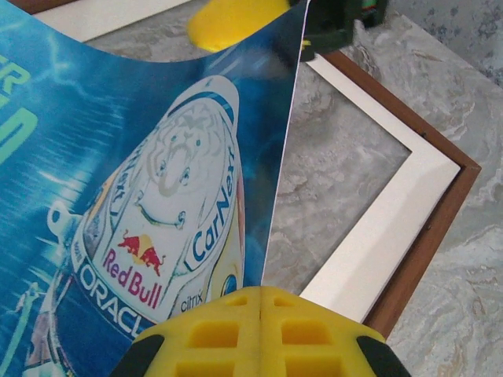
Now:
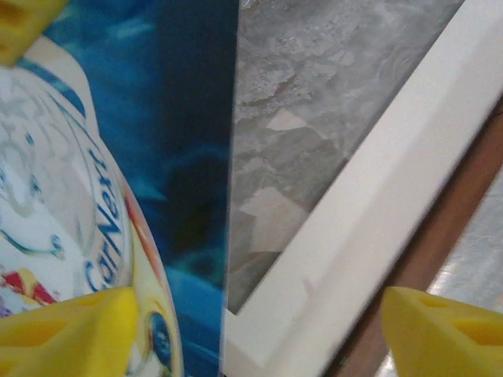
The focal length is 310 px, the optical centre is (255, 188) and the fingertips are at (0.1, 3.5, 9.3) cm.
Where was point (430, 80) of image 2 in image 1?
[388, 201]
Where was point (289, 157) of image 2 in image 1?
[300, 235]
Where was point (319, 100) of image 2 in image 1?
[321, 201]
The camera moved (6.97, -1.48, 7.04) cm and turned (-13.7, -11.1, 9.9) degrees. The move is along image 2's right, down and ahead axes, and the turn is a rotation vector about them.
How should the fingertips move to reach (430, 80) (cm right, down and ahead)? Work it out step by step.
In image 1: (388, 201)
Lens distortion: small
With the camera's turn undone = (388, 201) rotated by (13.7, 11.1, -9.9) degrees = (465, 91)
Parallax in x = 465 - 430 = 35 px
Pixels from centre = 465 - 255 = 210 px
Depth = (focal length * move right - pixels from centre * move ahead) / parallax = (310 * 6.97 - 210 * 7.04) / 35 = (2160.7 - 1478.4) / 35 = 682.3 / 35 = 19.5 cm
Right of the camera ~ 11.2 cm
Down from the camera ~ -6.9 cm
Offset = (right, down, depth) - fingertips = (11.2, -6.9, 19.5) - (0.1, 3.5, 9.3) = (11.1, -10.4, 10.2) cm
Between the fingers? no
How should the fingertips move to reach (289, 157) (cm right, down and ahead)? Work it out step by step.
In image 1: (300, 235)
Lens distortion: small
With the camera's turn undone = (300, 235) rotated by (13.7, 11.1, -9.9) degrees = (365, 147)
Parallax in x = 365 - 289 = 76 px
Pixels from centre = 365 - 255 = 110 px
Depth = (focal length * move right - pixels from centre * move ahead) / parallax = (310 * 6.97 - 110 * 7.04) / 76 = (2160.7 - 774.4) / 76 = 1386.3 / 76 = 18.2 cm
Right of the camera = (x - centre x) * depth / focal length = (289 - 255) * 18.2 / 310 = 2.0 cm
Down from the camera = (y - centre y) * depth / focal length = (157 - 188) * 18.2 / 310 = -1.8 cm
Offset = (right, down, depth) - fingertips = (2.0, -1.8, 18.2) - (0.1, 3.5, 9.3) = (1.9, -5.3, 8.9) cm
Between the fingers? no
